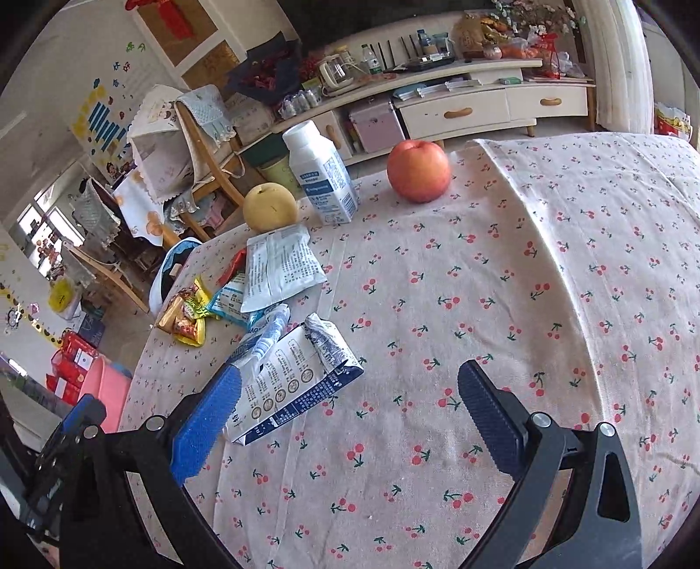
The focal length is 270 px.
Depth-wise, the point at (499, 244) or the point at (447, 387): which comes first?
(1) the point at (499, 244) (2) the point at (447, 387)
2
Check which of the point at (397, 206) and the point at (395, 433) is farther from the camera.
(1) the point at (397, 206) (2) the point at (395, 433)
1
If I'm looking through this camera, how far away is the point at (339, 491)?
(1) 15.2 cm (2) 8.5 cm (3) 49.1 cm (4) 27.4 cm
1
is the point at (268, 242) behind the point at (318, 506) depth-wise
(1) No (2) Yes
2
